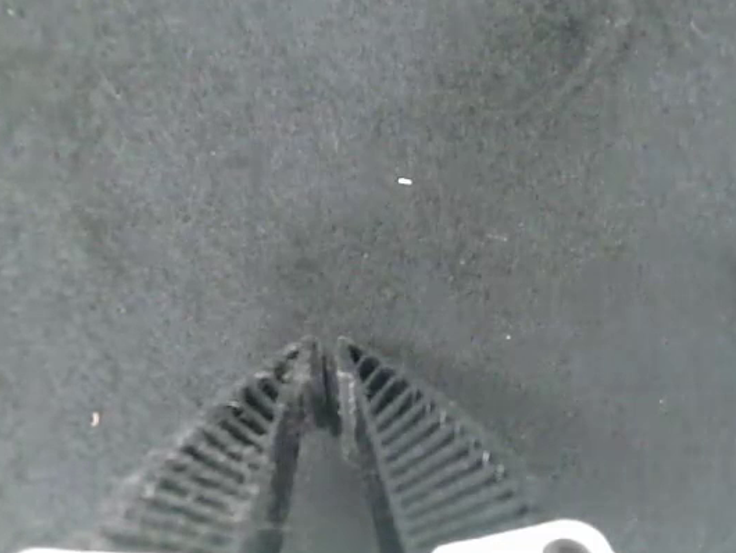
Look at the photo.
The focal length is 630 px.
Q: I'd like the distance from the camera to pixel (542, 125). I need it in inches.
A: 5.3in from the camera.
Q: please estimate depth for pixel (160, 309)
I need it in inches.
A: Roughly 4.9in.
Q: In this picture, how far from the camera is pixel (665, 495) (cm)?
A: I'd estimate 15.1cm.
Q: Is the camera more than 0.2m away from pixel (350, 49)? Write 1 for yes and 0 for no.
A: 0
